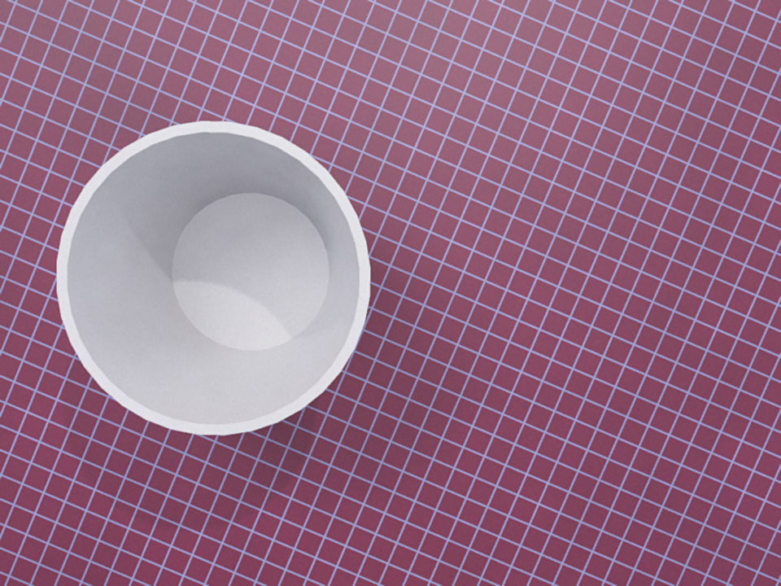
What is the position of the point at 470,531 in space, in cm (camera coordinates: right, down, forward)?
(3.0, 8.8, 36.2)

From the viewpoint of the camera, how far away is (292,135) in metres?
0.35

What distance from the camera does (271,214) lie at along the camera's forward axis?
352 millimetres

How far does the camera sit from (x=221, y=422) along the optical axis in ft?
0.93

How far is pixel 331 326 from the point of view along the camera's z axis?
1.030 feet

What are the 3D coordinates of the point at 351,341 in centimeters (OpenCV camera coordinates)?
(-1.1, 1.4, 28.0)

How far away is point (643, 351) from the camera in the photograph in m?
0.36

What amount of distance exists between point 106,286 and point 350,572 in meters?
0.14

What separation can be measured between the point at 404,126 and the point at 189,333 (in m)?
0.11

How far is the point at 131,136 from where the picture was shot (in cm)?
35.5

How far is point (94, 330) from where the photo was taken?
0.949 ft

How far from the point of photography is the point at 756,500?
0.36 meters

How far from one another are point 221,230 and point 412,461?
11.0 centimetres

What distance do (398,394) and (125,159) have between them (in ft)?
0.45

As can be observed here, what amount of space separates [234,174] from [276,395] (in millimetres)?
78

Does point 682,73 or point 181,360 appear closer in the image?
point 181,360

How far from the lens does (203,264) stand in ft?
1.16

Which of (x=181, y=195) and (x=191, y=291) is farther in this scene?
(x=191, y=291)

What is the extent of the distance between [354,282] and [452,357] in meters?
0.08

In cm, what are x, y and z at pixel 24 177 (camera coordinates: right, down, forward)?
(-13.3, -4.2, 35.5)

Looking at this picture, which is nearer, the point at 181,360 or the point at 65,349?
the point at 181,360
